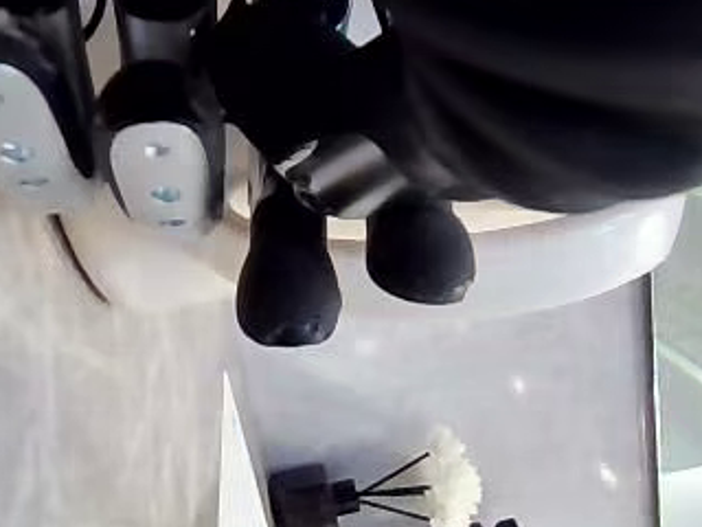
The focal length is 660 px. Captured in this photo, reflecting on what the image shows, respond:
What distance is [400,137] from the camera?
8.6 centimetres

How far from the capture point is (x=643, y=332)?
61.2 centimetres

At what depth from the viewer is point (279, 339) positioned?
0.384ft

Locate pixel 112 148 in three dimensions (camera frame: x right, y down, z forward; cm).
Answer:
(-3.5, -1.7, 9.4)

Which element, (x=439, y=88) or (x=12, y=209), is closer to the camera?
(x=439, y=88)

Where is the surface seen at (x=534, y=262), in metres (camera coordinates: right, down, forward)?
(0.046, 0.000, 0.174)

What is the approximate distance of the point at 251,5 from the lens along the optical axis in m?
0.095

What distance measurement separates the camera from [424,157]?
0.087 meters

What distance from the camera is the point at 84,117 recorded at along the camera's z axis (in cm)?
9.5

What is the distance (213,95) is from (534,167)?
47 millimetres

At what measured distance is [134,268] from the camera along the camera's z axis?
15.8 centimetres

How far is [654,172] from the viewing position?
0.069 metres

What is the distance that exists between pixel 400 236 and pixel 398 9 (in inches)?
1.97

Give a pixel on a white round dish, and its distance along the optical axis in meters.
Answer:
(536, 249), 0.172 meters

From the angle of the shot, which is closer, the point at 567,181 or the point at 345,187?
the point at 567,181

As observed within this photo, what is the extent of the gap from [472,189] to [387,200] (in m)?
0.018

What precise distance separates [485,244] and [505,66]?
0.361ft
